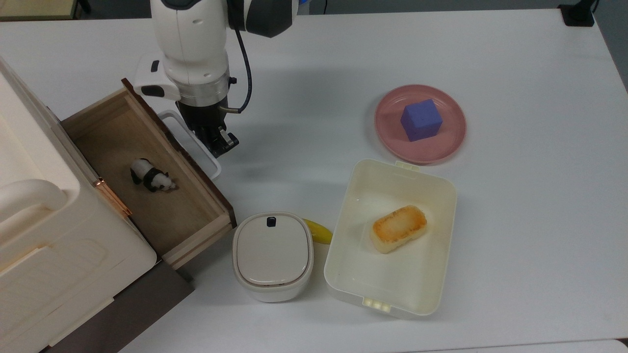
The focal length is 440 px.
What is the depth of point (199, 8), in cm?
48.4
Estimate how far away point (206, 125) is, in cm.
66.7
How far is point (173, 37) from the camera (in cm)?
50.6
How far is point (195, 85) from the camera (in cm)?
57.8
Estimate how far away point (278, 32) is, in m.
0.60
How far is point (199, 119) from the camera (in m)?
0.65
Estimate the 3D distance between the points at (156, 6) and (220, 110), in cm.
19.7
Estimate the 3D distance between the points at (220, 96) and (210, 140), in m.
0.13
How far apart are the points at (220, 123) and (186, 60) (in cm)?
15.8
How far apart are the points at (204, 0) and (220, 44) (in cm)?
6.7
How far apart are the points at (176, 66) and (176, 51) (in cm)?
3.6
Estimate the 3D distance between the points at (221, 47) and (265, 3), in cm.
8.1
